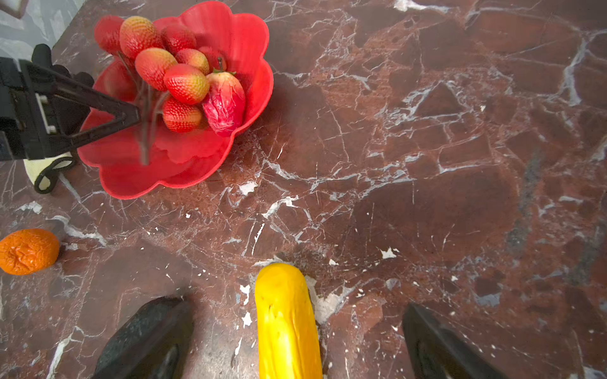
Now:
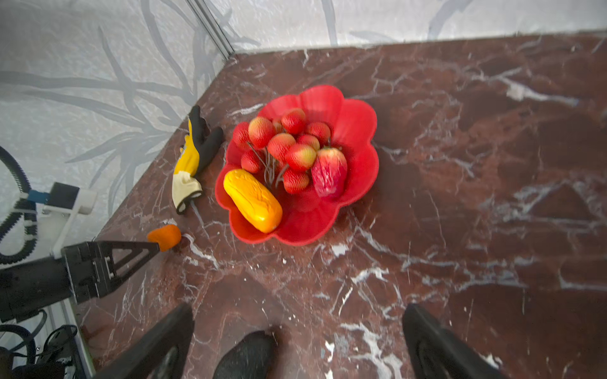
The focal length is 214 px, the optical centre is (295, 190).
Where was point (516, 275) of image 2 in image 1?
[407, 171]
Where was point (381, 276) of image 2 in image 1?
[292, 203]
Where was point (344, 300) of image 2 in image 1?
[257, 238]
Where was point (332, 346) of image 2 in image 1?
[247, 288]
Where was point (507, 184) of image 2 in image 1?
[397, 91]
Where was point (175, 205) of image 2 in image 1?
[33, 181]
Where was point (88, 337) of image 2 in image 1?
out of view
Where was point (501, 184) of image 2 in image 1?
[392, 92]
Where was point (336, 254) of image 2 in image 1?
[244, 193]
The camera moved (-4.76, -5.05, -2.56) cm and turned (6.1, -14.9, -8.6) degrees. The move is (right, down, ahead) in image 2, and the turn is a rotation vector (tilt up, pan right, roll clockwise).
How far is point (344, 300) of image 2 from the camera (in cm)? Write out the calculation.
Match in image 1: (257, 238)
Lens distortion: small, but non-square pixels can throw off triangulation
Depth: about 24.7 cm
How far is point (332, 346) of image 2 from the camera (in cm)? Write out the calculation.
Match in image 1: (247, 288)
Lens distortion: small, but non-square pixels can throw off triangulation
Depth: about 23.3 cm
